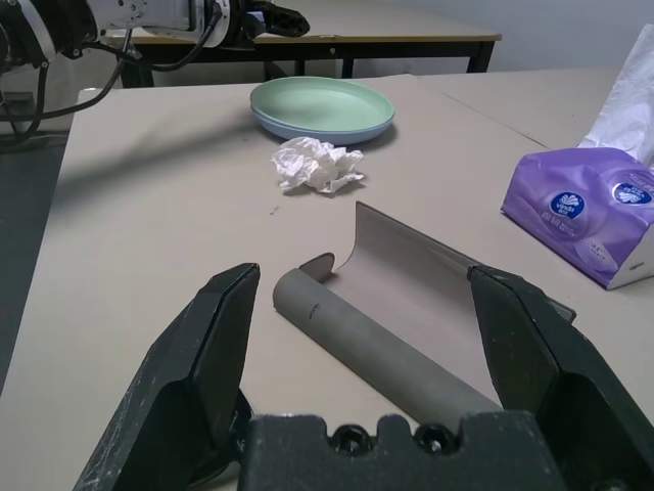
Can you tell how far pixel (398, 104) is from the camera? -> approx. 64.7 cm
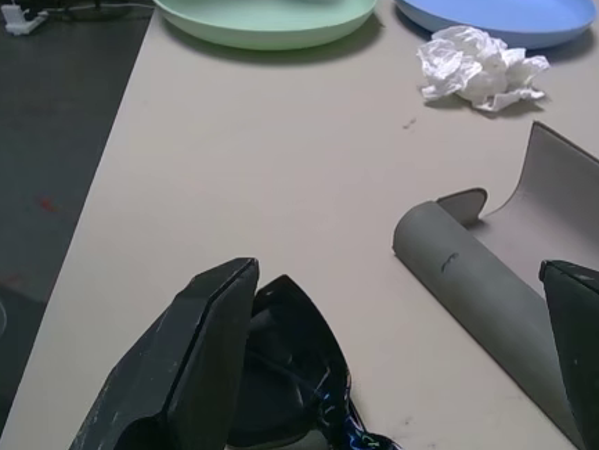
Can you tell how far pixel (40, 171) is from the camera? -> approx. 149.5 cm
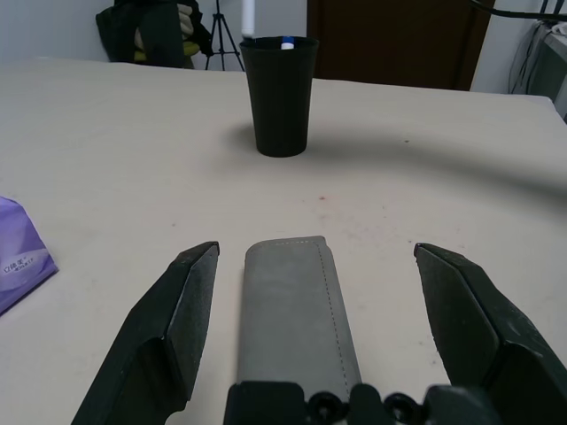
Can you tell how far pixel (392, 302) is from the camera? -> approx. 22.3 cm
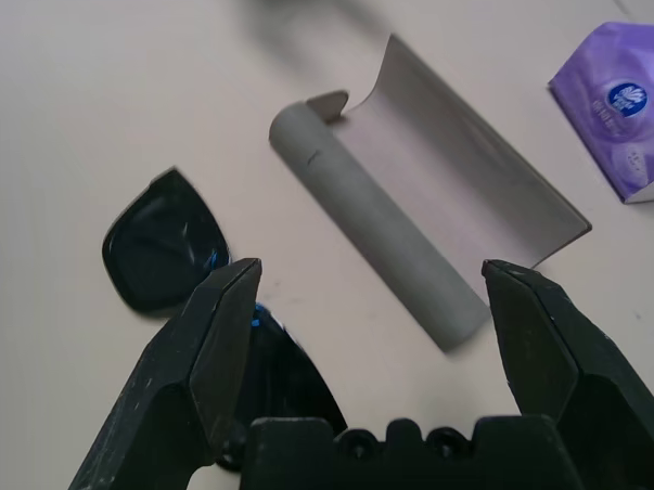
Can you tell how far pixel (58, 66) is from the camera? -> approx. 23.7 cm
